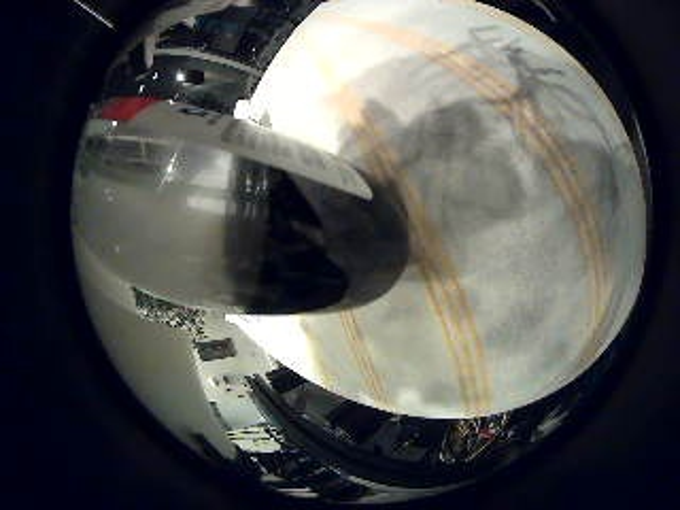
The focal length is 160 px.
> I want to know how far point <360, 134> is from the camera. Measure in centimeters. Tell me briefly.
9.3cm, roughly.
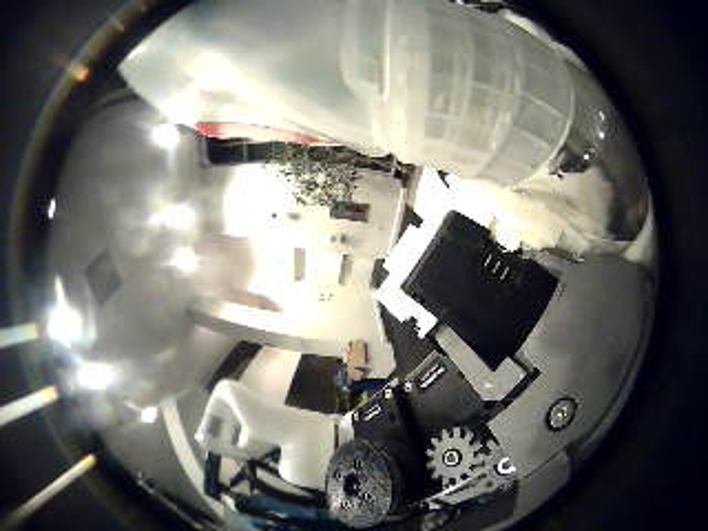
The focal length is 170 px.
> I want to know how far point <284, 383> is from the camera. Measure in centimeters. Tell me briefly.
295.8cm, roughly.
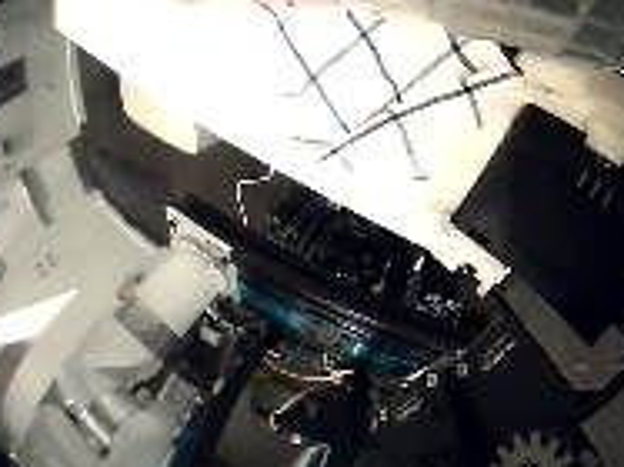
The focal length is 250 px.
> I want to know how far point <225, 195> is from the camera. Measure in centimeters. Tell me briefly.
139.5cm, roughly.
